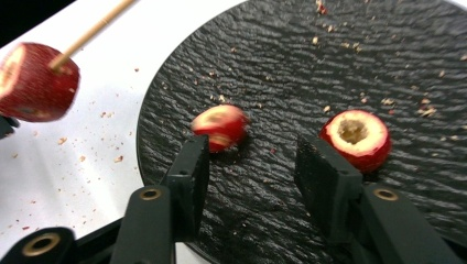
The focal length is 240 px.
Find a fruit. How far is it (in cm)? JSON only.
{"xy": [354, 131], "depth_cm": 11.5}
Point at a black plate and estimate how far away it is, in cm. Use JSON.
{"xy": [387, 53], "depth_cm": 14.8}
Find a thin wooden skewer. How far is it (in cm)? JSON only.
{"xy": [62, 57], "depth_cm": 9.4}
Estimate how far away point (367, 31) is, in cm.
16.0
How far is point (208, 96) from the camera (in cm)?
17.2
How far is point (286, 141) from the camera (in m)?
0.14
